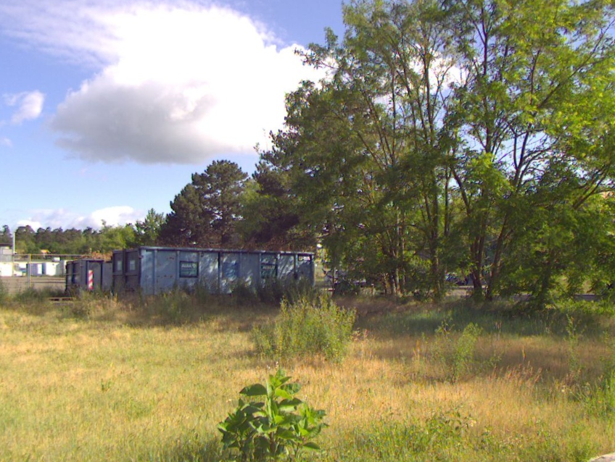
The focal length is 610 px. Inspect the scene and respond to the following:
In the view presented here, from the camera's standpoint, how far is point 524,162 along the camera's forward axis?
1779 centimetres

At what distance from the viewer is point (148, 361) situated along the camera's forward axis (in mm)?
9058

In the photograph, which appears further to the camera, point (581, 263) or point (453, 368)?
point (581, 263)

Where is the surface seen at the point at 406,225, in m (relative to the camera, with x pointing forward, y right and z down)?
(19.31, 3.04, -0.16)

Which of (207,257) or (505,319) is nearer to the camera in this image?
(505,319)

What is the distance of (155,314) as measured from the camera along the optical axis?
46.9 ft

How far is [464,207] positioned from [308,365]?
9882 millimetres

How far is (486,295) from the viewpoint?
17258mm

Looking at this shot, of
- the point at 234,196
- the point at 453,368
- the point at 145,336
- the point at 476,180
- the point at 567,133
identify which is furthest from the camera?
the point at 234,196

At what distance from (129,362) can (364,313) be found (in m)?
7.10

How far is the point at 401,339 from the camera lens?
11.0 meters

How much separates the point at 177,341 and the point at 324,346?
295 centimetres

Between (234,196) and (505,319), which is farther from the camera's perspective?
(234,196)

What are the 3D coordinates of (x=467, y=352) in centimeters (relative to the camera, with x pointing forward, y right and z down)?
(985, 253, 187)

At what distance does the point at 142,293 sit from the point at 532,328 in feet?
32.1

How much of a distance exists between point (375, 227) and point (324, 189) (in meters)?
1.90

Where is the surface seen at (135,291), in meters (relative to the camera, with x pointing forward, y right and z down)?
(15.96, -4.62, 1.55)

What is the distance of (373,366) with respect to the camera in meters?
8.65

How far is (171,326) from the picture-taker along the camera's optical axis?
41.3 feet

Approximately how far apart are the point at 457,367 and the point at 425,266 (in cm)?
933

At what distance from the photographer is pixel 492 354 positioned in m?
9.76

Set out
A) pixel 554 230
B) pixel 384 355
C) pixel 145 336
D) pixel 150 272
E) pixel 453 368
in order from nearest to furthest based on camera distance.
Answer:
1. pixel 453 368
2. pixel 384 355
3. pixel 145 336
4. pixel 554 230
5. pixel 150 272

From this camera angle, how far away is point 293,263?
69.8ft
